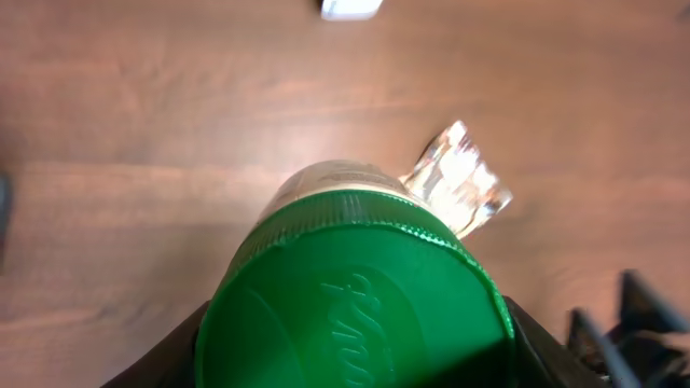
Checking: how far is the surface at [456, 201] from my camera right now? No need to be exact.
Approximately 0.52 meters.

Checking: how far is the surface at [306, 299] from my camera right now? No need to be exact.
Approximately 0.07 meters.

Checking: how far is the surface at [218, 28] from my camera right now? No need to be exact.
Approximately 0.45 meters.

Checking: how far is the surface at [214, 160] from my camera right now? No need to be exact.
Approximately 0.44 meters.

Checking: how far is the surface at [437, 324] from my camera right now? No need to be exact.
Approximately 0.07 meters.

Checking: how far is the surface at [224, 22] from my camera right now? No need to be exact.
Approximately 0.45 meters.

